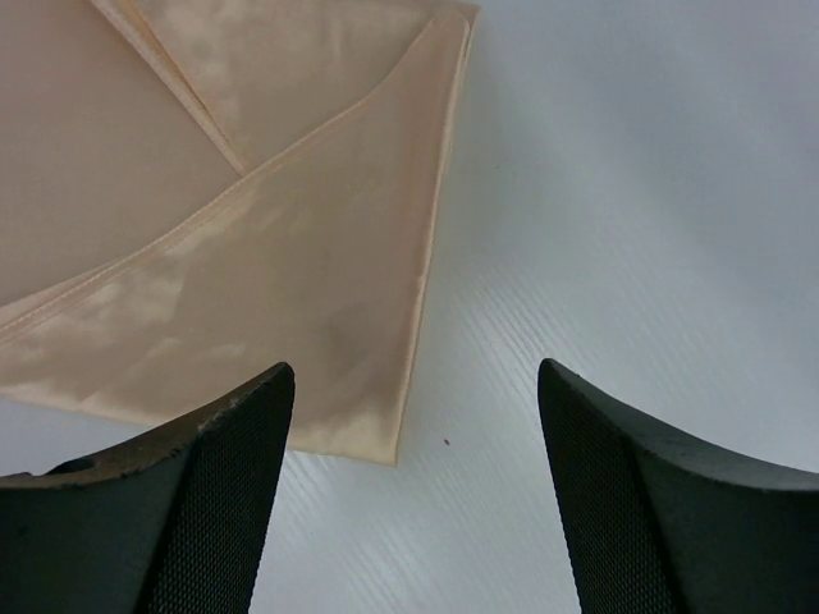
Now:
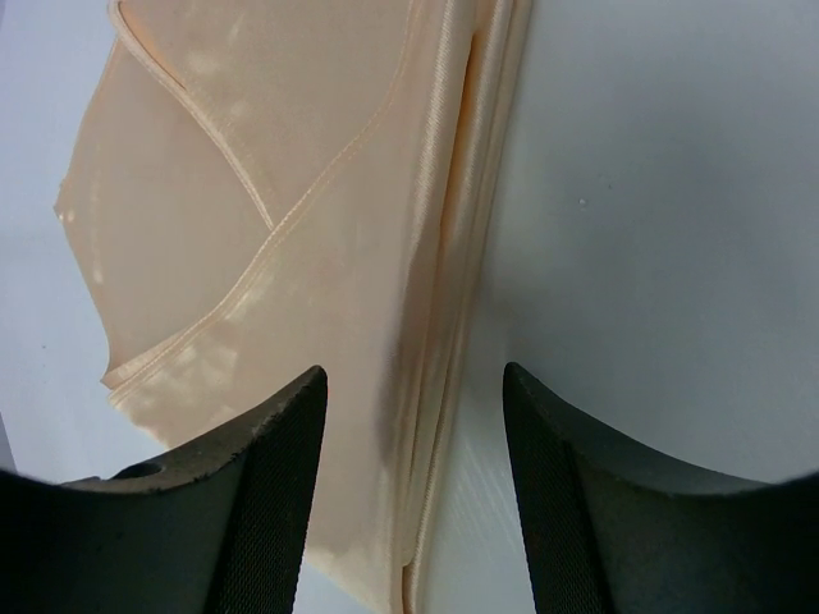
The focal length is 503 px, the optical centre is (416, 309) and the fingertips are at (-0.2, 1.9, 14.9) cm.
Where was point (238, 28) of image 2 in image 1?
[235, 9]
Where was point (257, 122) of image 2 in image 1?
[239, 82]
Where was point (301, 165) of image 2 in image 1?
[286, 122]
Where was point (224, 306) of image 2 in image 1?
[166, 241]
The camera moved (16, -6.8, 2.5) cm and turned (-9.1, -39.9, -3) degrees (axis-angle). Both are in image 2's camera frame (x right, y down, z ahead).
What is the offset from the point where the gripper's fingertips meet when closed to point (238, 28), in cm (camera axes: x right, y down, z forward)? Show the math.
Match in image 1: (235, 9)
Lens distortion: small
With the camera's turn undone = (235, 9) rotated by (9.1, 39.9, 3) degrees = (622, -118)
Shift in x = 622 - 238 = 384 px
Pixels from centre = 622 - 416 = 206 px
Depth = (focal length × move right - pixels from centre × move ahead) / shift = (503 × 16 - 206 × 2.5) / 384 = (8048 - 515) / 384 = 7533 / 384 = 19.6 cm
Right of the camera ≈ -7.0 cm
Down from the camera ≈ -11.1 cm
Offset = (right, down, depth) - fingertips = (-7.0, -11.1, 19.6) - (-0.2, 1.9, 14.9) = (-6.8, -13.0, 4.7) cm
Between the fingers? no
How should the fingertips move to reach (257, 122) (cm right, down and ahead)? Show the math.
Match in image 1: (239, 82)
Lens distortion: small
With the camera's turn undone = (239, 82) rotated by (9.1, 39.9, 3) degrees = (622, -29)
Shift in x = 622 - 257 = 365 px
Pixels from centre = 622 - 416 = 206 px
Depth = (focal length × move right - pixels from centre × move ahead) / shift = (503 × 16 - 206 × 2.5) / 365 = (8048 - 515) / 365 = 7533 / 365 = 20.6 cm
Right of the camera = (x - centre x) × depth / focal length = (257 - 416) × 20.6 / 503 = -6.5 cm
Down from the camera = (y - centre y) × depth / focal length = (122 - 309) × 20.6 / 503 = -7.7 cm
Offset = (right, down, depth) - fingertips = (-6.5, -7.7, 20.6) - (-0.2, 1.9, 14.9) = (-6.3, -9.6, 5.7) cm
Between the fingers? no
